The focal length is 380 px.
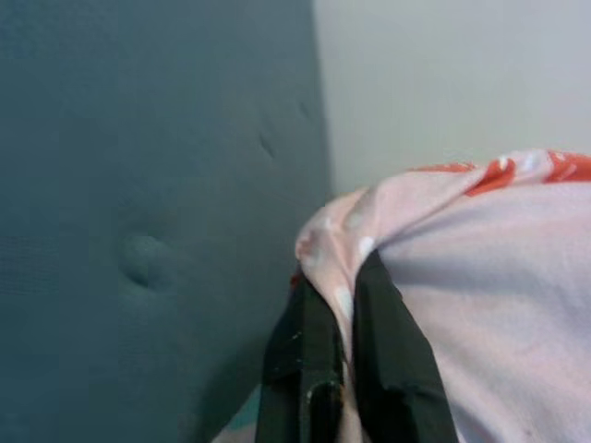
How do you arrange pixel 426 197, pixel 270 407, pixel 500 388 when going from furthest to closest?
pixel 426 197, pixel 500 388, pixel 270 407

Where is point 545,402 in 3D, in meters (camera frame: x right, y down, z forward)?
(0.051, 0.038, 0.078)

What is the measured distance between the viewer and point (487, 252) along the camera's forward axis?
0.331 feet

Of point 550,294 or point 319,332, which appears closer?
point 319,332

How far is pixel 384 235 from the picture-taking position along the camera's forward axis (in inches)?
3.83

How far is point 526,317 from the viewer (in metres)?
0.094

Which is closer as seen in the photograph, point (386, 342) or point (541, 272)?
point (386, 342)

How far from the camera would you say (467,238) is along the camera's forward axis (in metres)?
0.102

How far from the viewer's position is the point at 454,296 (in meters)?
0.099

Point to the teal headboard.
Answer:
[138, 185]

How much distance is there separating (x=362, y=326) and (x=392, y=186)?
1.69 inches

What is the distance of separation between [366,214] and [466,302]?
3.5cm

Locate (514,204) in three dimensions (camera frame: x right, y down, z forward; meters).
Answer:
(0.062, -0.004, 0.106)

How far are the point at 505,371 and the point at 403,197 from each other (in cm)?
4.7

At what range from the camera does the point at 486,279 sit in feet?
0.323

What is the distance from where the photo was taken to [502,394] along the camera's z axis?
0.080m

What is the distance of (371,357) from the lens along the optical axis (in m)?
0.069

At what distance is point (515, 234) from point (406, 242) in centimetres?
3.0
